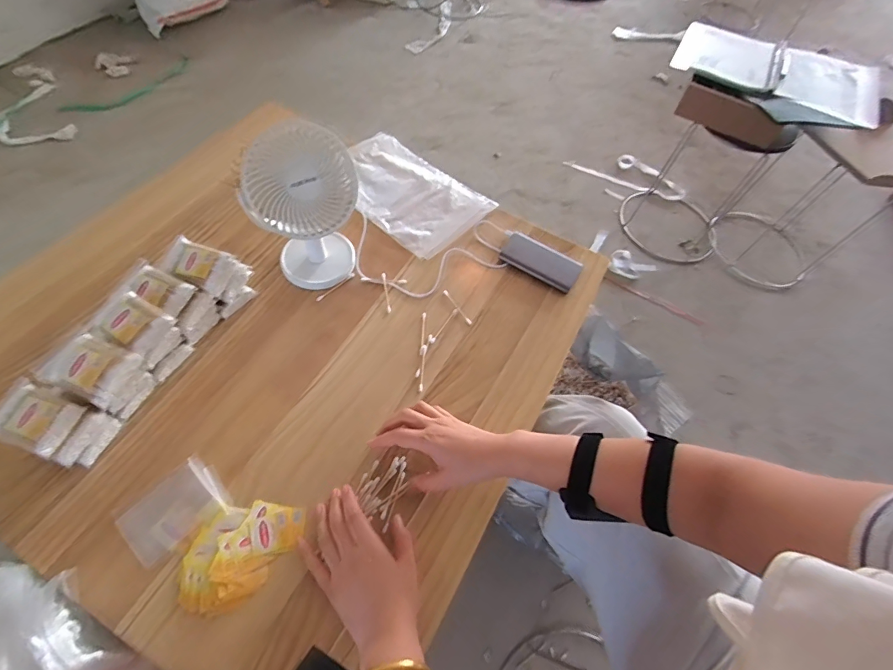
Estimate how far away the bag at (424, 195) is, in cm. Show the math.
Edge pixels: (349, 148), (473, 226)
Physical span ~ 27.5 cm
Span in pixels = sqrt((473 - 349)**2 + (226 - 148)**2) = 146 px
Focal length ~ 430 px
Distance = focal length * physical span / span in pixels = 430 * 27.5 / 146 = 81.0 cm
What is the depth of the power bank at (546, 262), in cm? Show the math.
Edge pixels: (503, 242), (576, 280)
Physical span ~ 14.0 cm
Span in pixels = sqrt((576 - 503)**2 + (280 - 242)**2) = 82 px
Distance = focal length * physical span / span in pixels = 430 * 14.0 / 82 = 73.4 cm
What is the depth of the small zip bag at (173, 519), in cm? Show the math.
Edge pixels: (129, 547), (215, 475)
Physical span ~ 13.1 cm
Span in pixels = sqrt((215 - 129)**2 + (547 - 475)**2) = 112 px
Distance = focal length * physical span / span in pixels = 430 * 13.1 / 112 = 50.3 cm
